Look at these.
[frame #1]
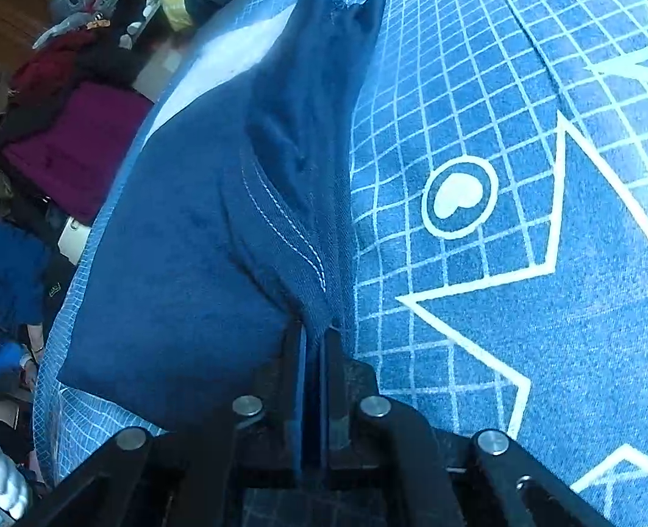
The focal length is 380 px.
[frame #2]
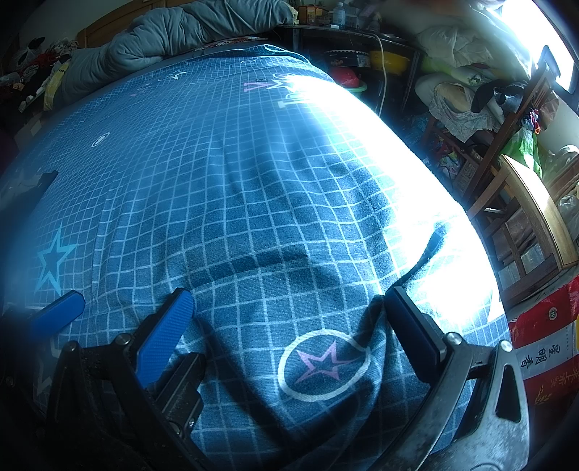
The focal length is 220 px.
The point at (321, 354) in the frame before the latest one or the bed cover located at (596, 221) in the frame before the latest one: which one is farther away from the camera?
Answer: Depth comparison of the point at (321, 354) in the frame before the latest one and the bed cover located at (596, 221) in the frame before the latest one: the farther is the point at (321, 354) in the frame before the latest one.
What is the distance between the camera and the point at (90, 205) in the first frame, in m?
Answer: Looking through the camera, the point at (90, 205) in the first frame is about 1.139 m away.
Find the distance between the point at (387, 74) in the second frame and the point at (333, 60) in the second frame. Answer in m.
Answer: The distance of the point at (387, 74) in the second frame from the point at (333, 60) in the second frame is about 0.341 m.
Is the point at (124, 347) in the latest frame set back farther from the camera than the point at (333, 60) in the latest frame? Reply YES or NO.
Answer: NO.
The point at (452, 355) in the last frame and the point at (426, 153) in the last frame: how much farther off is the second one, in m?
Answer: From the viewpoint, the point at (426, 153) in the last frame is farther than the point at (452, 355) in the last frame by approximately 0.875 m.
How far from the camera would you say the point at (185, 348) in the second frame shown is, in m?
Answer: The depth at the point at (185, 348) in the second frame shown is 0.097 m.
